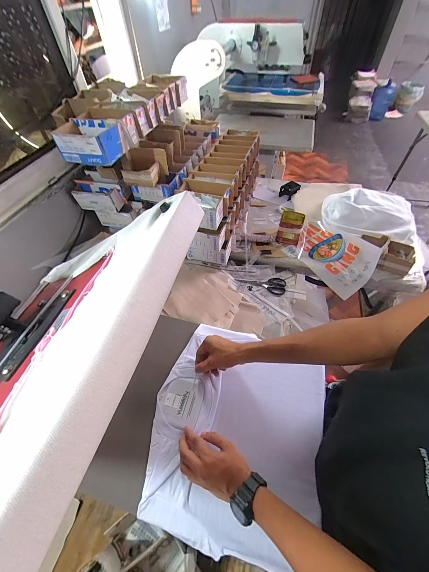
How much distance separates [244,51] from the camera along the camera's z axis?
1.436 m

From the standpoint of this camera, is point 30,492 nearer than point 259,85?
Yes

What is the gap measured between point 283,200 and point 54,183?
0.926 metres

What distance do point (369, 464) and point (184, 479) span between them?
31.6 centimetres

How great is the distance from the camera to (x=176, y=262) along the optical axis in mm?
273

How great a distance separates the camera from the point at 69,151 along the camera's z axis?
64.1 cm

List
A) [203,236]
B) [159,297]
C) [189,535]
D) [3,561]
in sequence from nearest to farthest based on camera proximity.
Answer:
[3,561], [159,297], [189,535], [203,236]

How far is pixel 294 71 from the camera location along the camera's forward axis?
1435 mm

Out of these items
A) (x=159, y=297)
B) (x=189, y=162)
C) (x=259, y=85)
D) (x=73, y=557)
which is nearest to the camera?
(x=159, y=297)

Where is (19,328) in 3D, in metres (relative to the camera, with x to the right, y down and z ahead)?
(-0.280, 0.060, 0.338)

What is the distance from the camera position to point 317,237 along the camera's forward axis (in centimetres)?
95.0

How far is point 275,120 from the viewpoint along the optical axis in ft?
5.189

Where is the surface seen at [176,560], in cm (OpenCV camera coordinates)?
(-7.2, 52.8, 45.5)

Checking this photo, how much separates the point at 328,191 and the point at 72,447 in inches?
49.86

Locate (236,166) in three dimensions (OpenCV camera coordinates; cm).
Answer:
(7.9, -42.8, 84.8)

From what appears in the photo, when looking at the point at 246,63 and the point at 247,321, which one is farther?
the point at 246,63

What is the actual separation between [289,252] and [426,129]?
1976 millimetres

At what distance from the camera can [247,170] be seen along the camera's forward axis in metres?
0.936

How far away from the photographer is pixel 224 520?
40.9 centimetres

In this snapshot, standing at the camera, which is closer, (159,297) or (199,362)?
(159,297)

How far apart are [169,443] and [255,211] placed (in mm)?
939

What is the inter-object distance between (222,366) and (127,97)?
0.869m

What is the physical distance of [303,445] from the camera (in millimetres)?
470
